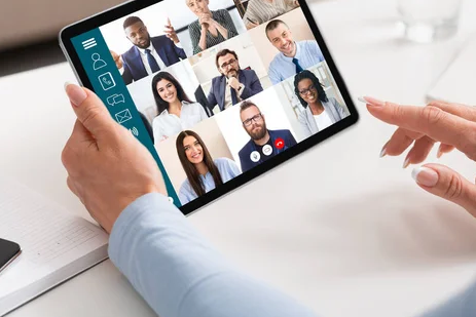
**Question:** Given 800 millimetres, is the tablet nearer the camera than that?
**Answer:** Nope

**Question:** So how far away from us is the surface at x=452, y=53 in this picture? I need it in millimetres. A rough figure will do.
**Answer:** 1248 millimetres

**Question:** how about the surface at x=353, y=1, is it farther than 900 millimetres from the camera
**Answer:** Yep

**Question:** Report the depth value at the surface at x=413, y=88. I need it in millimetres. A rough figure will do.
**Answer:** 1194 millimetres

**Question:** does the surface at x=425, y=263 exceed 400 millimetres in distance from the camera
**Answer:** Yep

